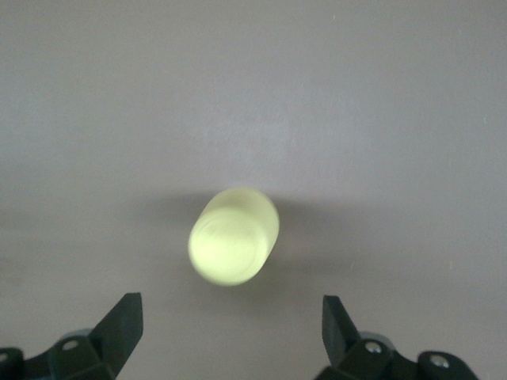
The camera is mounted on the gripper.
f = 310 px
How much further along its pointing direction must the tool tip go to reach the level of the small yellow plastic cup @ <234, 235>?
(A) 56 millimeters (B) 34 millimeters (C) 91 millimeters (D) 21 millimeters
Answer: A
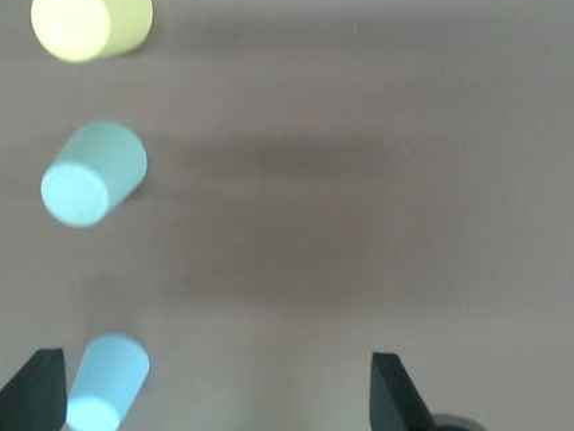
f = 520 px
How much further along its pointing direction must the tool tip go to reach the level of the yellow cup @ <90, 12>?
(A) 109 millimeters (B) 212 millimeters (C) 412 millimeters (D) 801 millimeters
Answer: B
